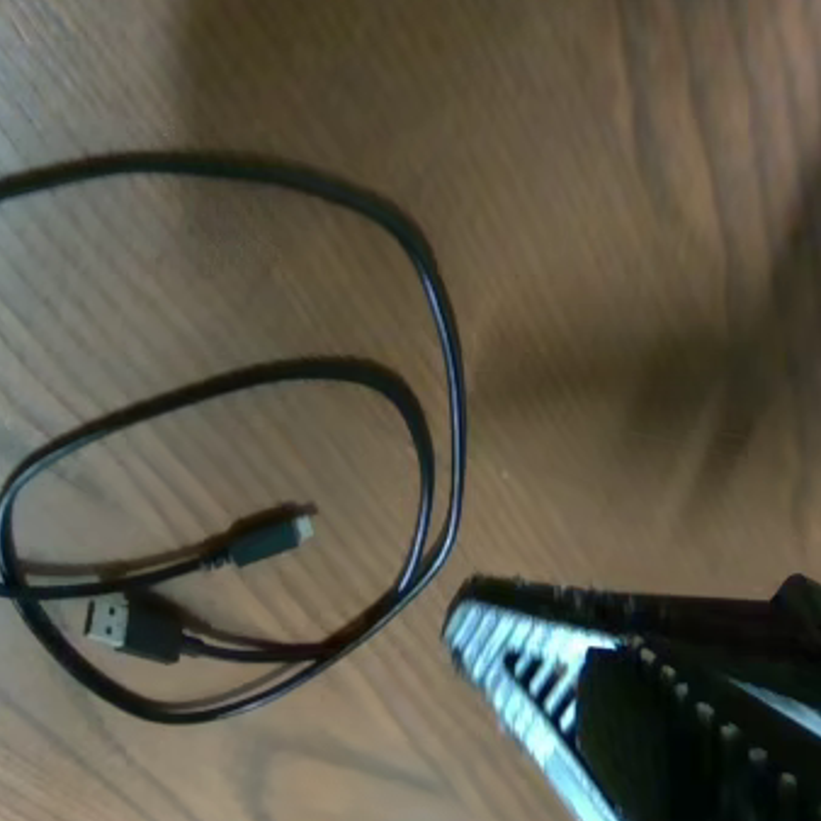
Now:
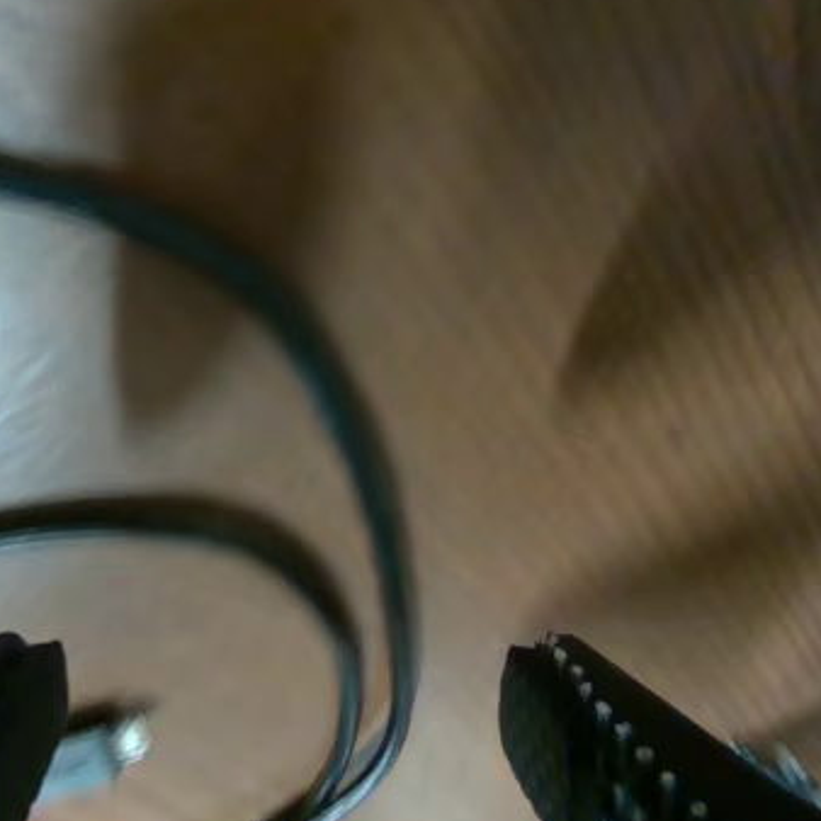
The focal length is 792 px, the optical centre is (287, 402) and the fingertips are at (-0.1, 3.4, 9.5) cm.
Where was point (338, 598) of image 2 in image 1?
[425, 413]
